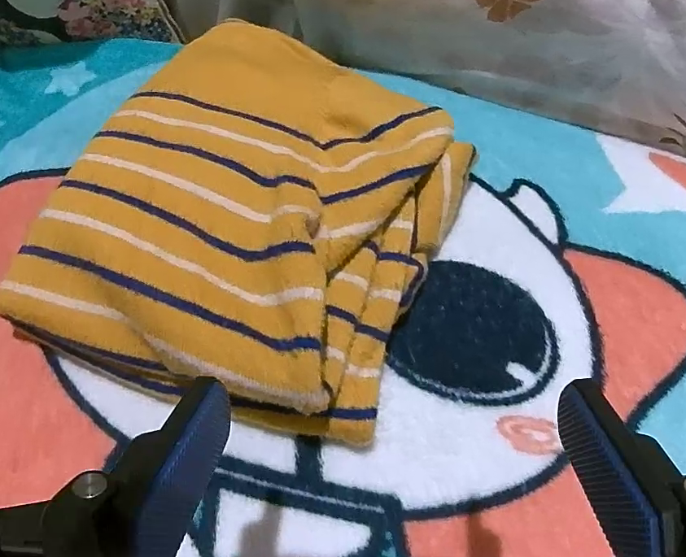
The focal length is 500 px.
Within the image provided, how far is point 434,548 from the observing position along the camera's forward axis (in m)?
0.20

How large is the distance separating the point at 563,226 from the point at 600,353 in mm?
95

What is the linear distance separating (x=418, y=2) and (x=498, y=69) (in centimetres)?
8.2

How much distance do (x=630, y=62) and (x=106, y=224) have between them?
35.7cm

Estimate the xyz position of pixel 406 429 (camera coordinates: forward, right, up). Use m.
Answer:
(0.236, 0.030, -0.074)

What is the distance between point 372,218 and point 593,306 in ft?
0.48

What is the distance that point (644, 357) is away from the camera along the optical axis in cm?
25.3

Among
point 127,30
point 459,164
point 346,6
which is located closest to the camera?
point 459,164

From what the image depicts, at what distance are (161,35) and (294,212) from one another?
362mm

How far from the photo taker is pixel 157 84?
293mm

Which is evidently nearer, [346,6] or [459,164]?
[459,164]

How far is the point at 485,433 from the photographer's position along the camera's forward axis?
234 millimetres

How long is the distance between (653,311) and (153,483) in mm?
296

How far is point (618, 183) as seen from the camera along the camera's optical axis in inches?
12.97

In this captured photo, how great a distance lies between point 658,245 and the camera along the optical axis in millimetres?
295

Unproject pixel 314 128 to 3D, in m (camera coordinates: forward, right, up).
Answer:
(0.271, -0.017, 0.084)

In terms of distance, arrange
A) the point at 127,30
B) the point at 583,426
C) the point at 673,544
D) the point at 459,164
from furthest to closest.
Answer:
the point at 127,30 > the point at 459,164 > the point at 583,426 > the point at 673,544

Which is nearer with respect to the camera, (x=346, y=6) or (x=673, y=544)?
(x=673, y=544)

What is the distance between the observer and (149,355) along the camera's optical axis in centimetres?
21.8

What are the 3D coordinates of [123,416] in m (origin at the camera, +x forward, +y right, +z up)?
(0.234, -0.114, -0.072)

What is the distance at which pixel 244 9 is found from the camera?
433mm

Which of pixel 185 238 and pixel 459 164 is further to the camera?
pixel 459 164

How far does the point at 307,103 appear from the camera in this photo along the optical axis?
0.28m
